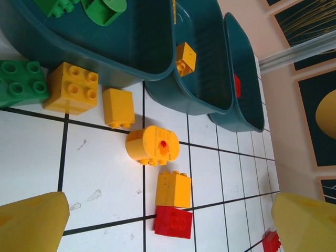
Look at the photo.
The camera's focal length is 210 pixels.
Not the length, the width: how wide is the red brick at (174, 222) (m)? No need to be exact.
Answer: ~0.03 meters
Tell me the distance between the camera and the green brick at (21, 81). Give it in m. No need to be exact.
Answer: ~0.16 meters
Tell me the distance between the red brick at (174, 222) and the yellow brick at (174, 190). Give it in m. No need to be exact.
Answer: ~0.04 meters
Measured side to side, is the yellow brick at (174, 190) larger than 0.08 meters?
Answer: no
